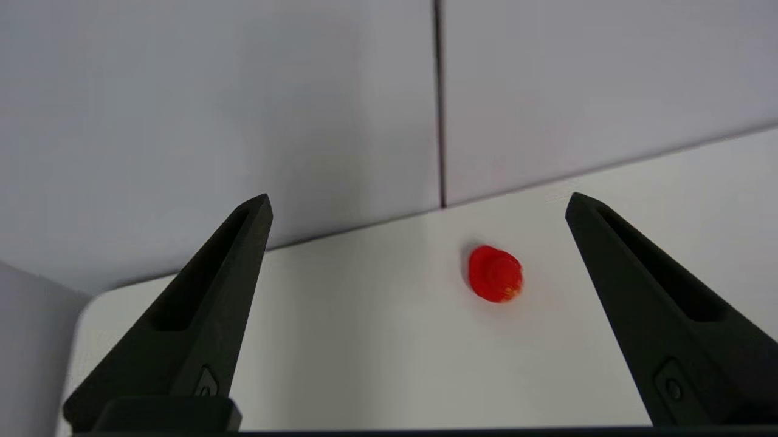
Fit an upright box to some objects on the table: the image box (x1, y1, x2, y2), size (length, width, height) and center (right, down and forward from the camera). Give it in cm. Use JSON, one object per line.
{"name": "small red object", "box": [469, 245, 523, 303], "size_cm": [5.0, 4.3, 2.5], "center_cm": [9.2, 4.9, 34.3]}

